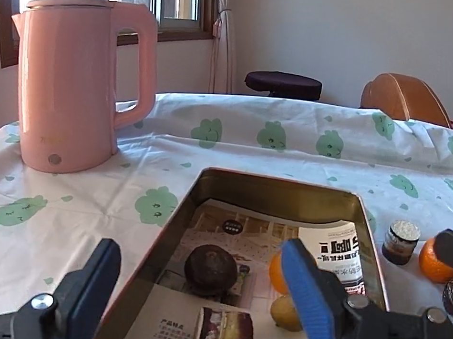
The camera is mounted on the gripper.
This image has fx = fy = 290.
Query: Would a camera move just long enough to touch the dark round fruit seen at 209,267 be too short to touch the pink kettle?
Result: Yes.
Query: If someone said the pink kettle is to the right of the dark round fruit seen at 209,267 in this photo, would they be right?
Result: No.
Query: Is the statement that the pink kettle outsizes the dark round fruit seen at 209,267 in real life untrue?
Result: No.
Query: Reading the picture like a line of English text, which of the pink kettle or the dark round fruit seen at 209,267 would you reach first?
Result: The pink kettle.
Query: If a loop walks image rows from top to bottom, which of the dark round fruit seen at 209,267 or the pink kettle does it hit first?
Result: The pink kettle.
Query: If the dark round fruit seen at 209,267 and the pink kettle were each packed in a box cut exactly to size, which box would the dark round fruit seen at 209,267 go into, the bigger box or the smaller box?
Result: The smaller box.
